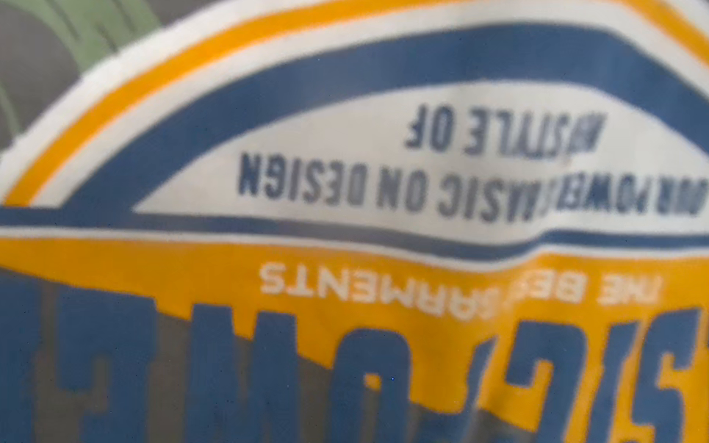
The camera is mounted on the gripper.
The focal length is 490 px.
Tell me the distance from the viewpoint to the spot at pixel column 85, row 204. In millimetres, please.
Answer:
73 mm
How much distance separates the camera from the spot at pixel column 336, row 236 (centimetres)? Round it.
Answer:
8 cm
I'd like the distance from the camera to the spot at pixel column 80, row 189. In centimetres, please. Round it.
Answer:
7 cm
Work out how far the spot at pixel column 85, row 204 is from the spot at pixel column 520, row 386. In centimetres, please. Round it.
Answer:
8 cm
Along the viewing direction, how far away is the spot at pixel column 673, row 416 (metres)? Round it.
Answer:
0.11 m
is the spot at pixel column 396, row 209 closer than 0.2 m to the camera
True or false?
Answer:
true
